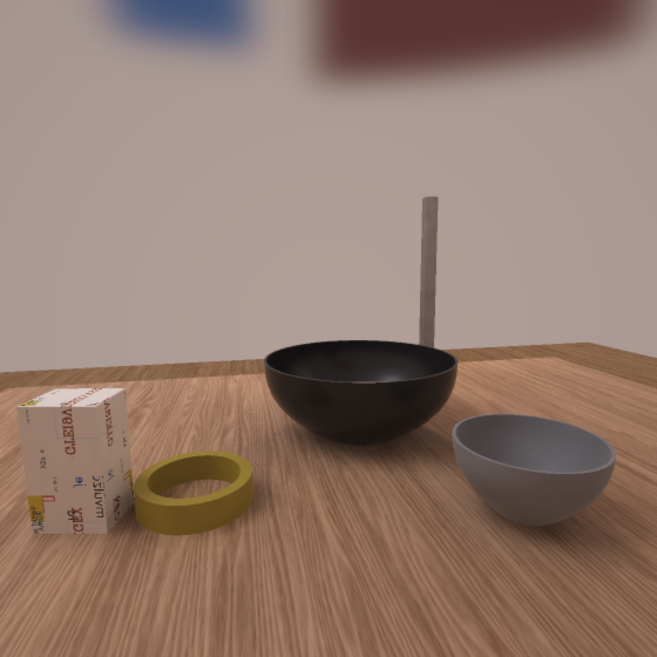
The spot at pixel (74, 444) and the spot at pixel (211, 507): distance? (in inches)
4.4
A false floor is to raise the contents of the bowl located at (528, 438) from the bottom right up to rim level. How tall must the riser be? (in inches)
2.3
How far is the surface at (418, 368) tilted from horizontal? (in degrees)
70
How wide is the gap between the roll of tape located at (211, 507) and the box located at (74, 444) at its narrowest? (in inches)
0.2
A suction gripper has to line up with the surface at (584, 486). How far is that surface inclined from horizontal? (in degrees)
80
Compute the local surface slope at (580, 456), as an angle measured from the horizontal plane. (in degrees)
69
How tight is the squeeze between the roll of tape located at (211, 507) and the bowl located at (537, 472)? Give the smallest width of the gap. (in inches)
6.7
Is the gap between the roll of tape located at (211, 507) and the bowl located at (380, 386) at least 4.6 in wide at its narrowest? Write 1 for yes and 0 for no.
0
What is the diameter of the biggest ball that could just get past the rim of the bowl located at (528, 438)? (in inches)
4.4
